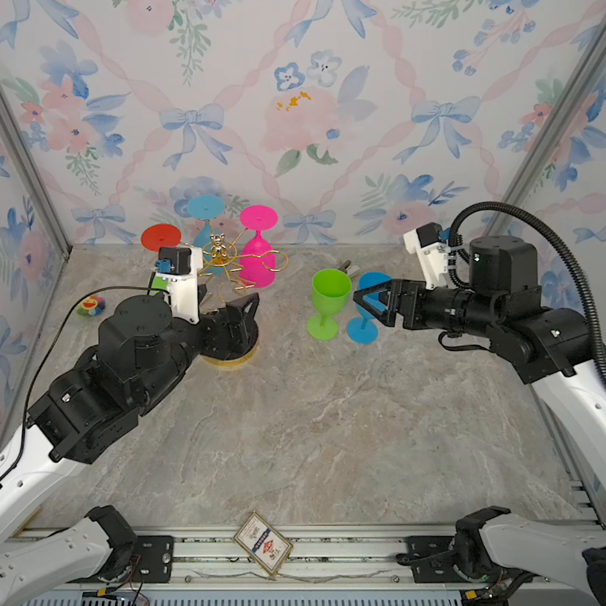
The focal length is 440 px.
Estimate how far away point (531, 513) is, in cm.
80.8
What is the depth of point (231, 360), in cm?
100.7
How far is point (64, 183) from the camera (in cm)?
111.0
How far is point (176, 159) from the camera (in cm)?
105.8
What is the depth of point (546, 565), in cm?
54.4
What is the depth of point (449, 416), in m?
0.929
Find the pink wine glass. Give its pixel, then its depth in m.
(257, 256), 0.809 m
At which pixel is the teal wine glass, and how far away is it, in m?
(205, 208), 0.881 m
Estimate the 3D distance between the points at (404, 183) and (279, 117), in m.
0.371
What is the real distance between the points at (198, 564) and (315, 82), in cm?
95.8
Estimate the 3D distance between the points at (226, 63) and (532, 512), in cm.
104.7
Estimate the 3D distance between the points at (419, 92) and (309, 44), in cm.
26.3
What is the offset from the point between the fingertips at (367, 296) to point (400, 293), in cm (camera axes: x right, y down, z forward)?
1.9, -0.5, -9.5
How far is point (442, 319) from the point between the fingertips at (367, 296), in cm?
13.1
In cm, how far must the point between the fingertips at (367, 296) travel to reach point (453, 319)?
14.4
